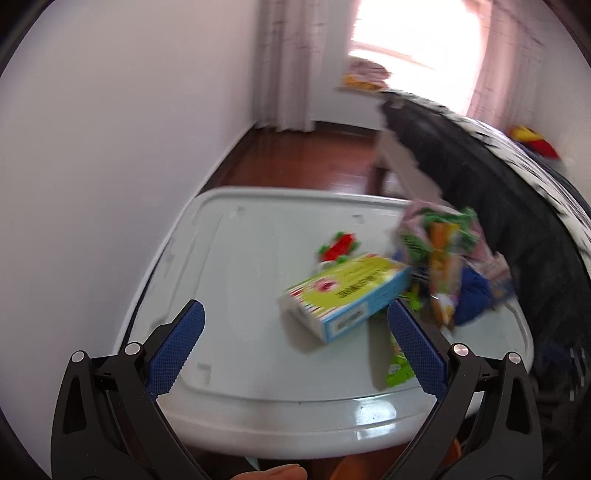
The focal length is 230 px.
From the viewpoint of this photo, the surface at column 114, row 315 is forty-one centimetres away.
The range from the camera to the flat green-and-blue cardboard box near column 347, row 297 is twenty-four centimetres.
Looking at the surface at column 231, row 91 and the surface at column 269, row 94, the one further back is the surface at column 269, row 94.
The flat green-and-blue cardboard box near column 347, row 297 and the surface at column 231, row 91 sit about one hundred twenty-two centimetres from each other.
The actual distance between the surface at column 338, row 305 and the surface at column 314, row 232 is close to eighteen centimetres.
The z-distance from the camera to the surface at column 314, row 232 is thirty-nine centimetres.
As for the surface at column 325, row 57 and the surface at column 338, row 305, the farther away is the surface at column 325, row 57.
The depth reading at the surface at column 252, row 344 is twenty-five centimetres.
